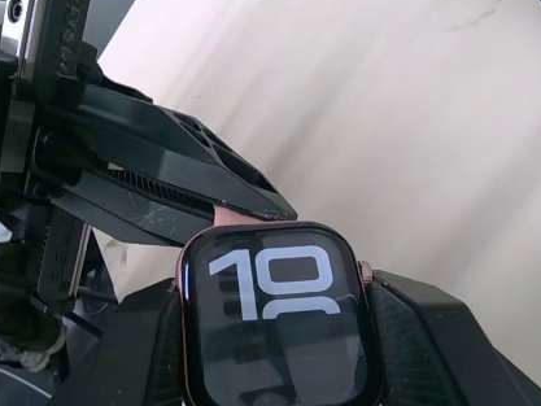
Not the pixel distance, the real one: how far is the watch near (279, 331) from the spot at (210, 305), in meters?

0.013 m

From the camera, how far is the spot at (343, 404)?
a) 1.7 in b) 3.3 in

b)

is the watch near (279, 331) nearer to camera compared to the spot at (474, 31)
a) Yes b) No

a)

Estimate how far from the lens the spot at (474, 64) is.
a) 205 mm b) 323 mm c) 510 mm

a)

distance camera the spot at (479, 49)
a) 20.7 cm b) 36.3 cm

a)

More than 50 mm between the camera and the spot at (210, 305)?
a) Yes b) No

a)

